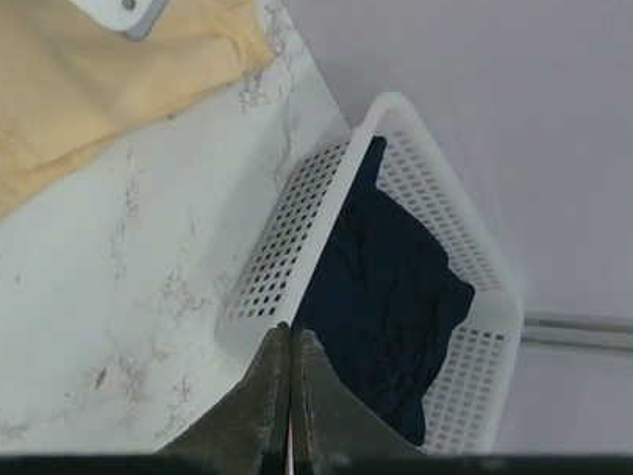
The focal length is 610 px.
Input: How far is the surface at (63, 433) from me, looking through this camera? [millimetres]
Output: 380 mm.
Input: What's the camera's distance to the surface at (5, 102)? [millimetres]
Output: 358 mm.
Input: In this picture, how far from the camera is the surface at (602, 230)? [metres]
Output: 0.551 m.
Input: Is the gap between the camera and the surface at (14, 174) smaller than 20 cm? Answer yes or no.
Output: No.
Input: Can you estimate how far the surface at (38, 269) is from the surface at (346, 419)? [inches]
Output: 13.1 in.
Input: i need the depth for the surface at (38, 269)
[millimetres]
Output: 370 mm.
